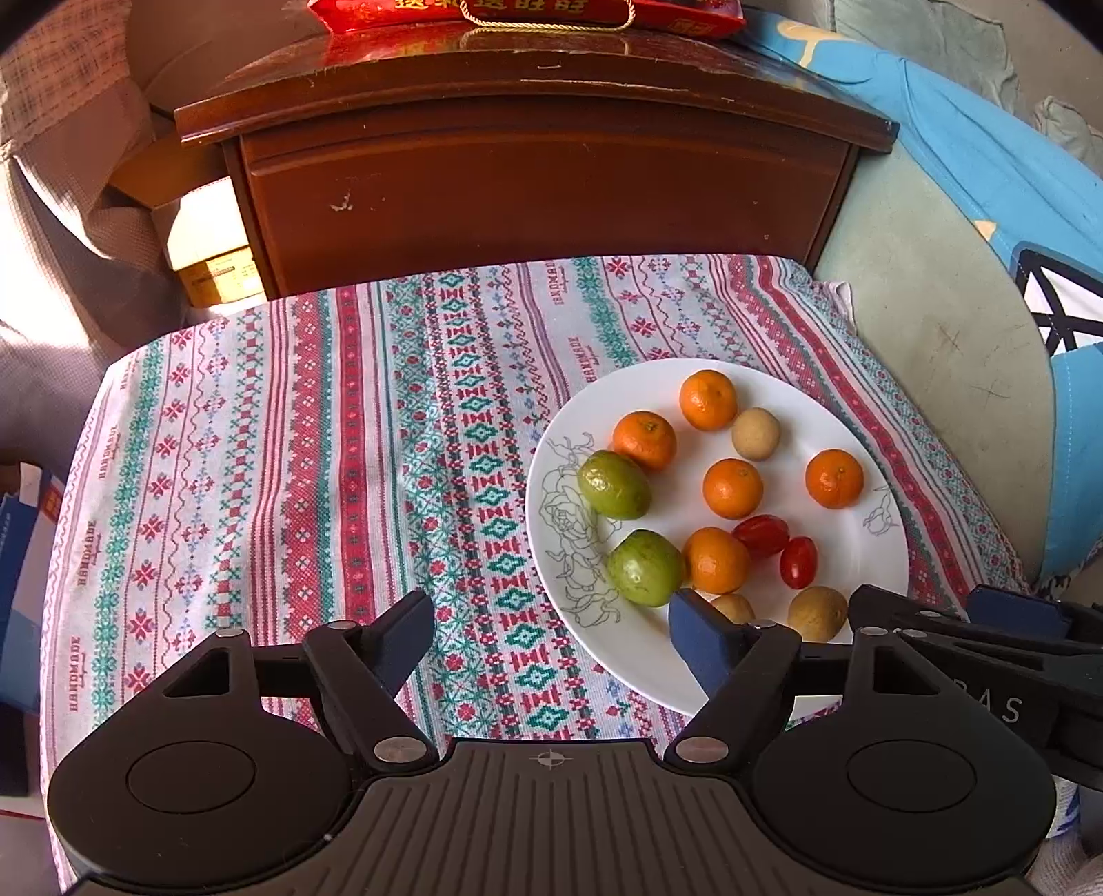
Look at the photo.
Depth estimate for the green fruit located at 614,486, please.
0.226 metres
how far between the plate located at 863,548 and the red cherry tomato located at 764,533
0.067 metres
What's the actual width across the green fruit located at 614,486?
0.035 metres
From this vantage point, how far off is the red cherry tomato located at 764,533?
0.225 metres
